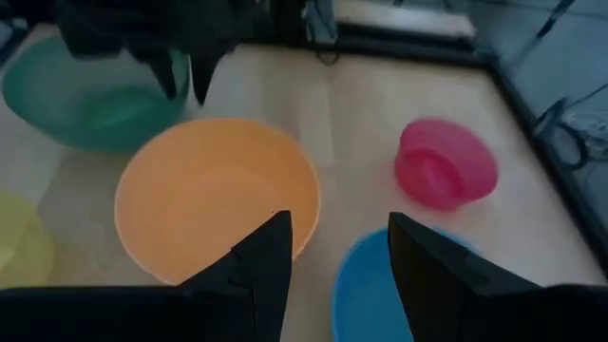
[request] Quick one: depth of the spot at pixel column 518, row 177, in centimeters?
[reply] 42.2 cm
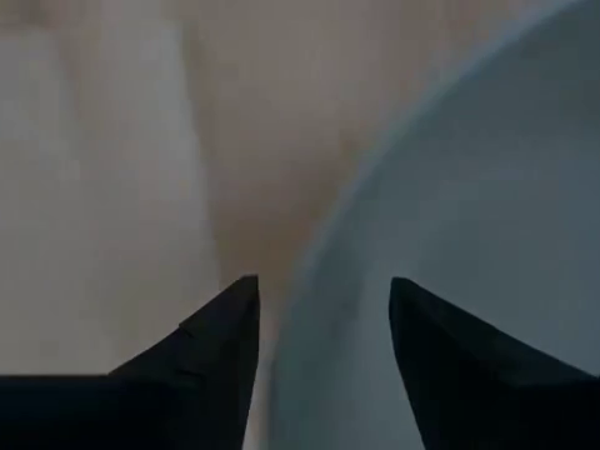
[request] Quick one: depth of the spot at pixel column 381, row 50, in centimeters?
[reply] 13.0 cm
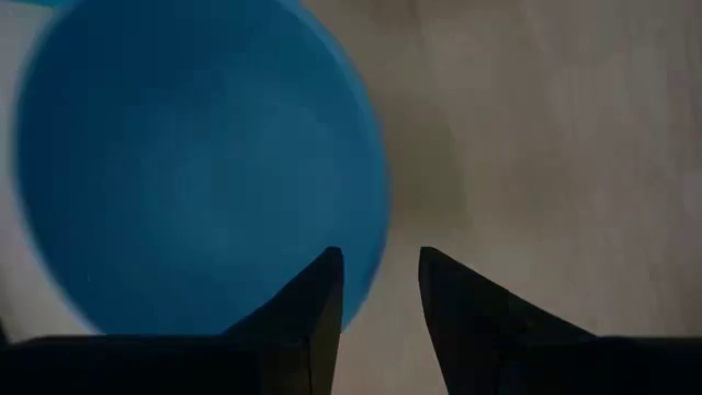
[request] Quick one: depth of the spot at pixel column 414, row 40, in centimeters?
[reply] 16.1 cm
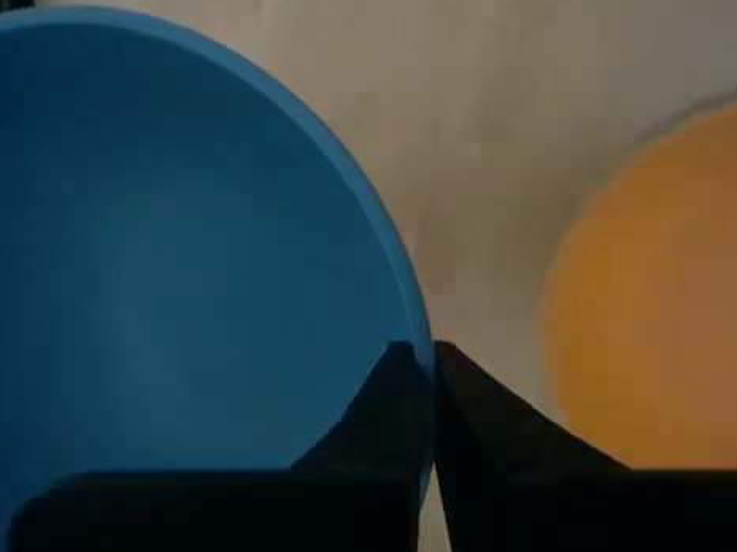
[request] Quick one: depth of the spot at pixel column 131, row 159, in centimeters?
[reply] 13.4 cm
